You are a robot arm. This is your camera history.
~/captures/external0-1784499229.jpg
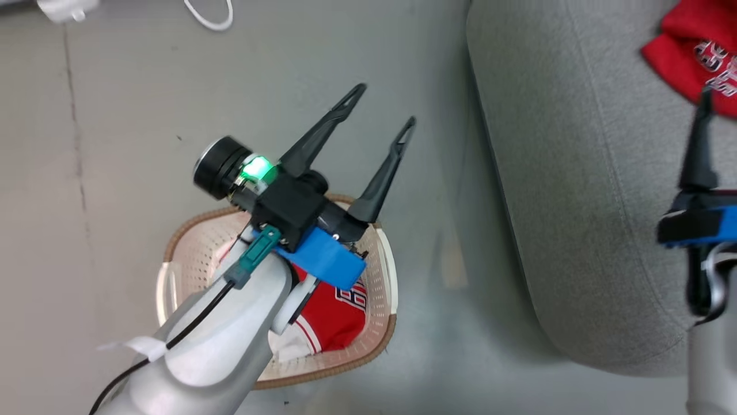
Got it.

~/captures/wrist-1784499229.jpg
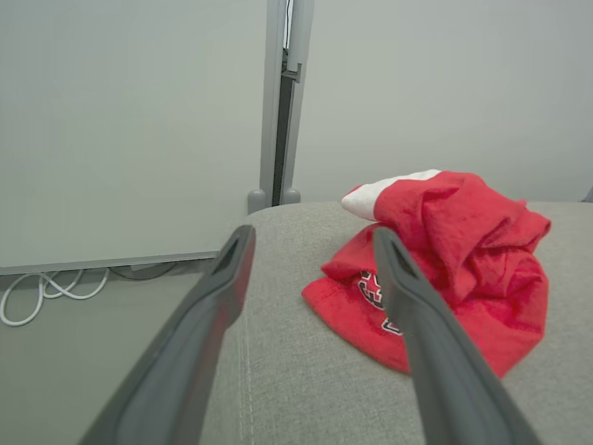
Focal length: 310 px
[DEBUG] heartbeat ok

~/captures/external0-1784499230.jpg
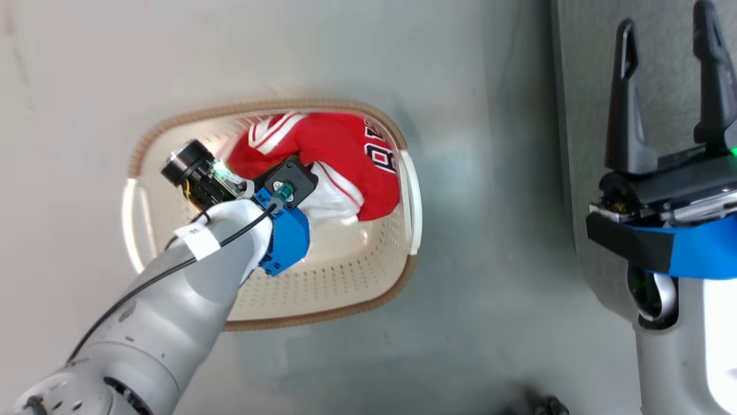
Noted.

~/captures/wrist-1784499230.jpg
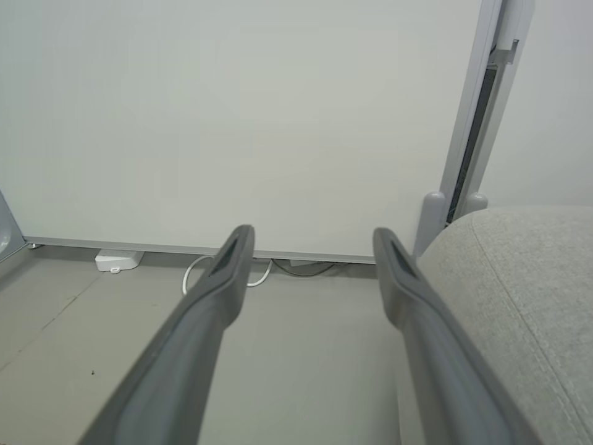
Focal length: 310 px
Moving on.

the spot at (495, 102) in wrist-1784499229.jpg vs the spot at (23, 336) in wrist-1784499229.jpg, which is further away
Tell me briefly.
The spot at (495, 102) in wrist-1784499229.jpg, I'd say.
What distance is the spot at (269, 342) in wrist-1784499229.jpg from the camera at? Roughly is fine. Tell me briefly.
23cm or so.
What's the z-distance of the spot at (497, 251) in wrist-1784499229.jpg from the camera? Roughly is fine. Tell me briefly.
That's 21cm.
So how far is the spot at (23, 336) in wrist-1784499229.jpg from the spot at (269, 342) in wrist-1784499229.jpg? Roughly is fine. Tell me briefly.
It comes to 64cm.
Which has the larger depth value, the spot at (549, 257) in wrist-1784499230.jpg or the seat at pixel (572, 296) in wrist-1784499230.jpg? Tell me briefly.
The spot at (549, 257) in wrist-1784499230.jpg is farther.
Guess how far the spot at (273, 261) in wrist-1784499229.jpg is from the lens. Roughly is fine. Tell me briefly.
The camera is 31cm from the spot at (273, 261) in wrist-1784499229.jpg.
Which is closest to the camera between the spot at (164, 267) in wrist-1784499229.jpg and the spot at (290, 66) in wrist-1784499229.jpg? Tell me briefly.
The spot at (290, 66) in wrist-1784499229.jpg is nearer the lens.
